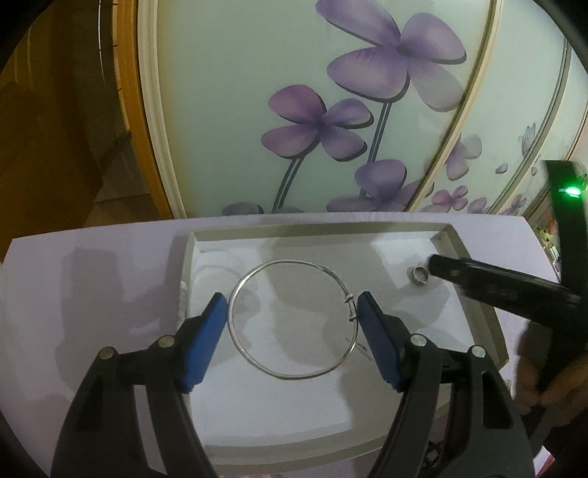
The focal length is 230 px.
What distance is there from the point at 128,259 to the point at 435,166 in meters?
0.82

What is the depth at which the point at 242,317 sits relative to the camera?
165 millimetres

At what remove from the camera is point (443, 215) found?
287 mm

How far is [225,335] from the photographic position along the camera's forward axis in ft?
0.51

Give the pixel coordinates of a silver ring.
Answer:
(417, 275)

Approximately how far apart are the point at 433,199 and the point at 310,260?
88.9 centimetres

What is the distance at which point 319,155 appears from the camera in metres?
0.56

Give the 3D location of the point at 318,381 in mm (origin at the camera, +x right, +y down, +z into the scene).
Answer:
(19, 104, 142)

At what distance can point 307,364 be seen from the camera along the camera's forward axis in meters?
0.15

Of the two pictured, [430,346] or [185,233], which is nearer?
[430,346]

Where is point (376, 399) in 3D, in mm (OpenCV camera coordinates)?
(65, 125, 135)

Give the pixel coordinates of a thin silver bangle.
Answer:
(298, 378)

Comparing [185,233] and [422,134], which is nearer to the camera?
[185,233]

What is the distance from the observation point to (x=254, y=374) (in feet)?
0.46

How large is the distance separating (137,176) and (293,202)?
1442 mm

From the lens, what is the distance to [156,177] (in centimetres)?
47.8

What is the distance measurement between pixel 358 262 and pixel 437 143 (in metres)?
0.61

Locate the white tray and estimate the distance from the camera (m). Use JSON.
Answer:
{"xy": [312, 228], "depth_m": 0.206}

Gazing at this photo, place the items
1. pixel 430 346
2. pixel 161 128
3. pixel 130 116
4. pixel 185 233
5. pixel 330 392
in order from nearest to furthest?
pixel 430 346, pixel 330 392, pixel 185 233, pixel 130 116, pixel 161 128

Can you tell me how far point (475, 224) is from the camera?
0.960 ft
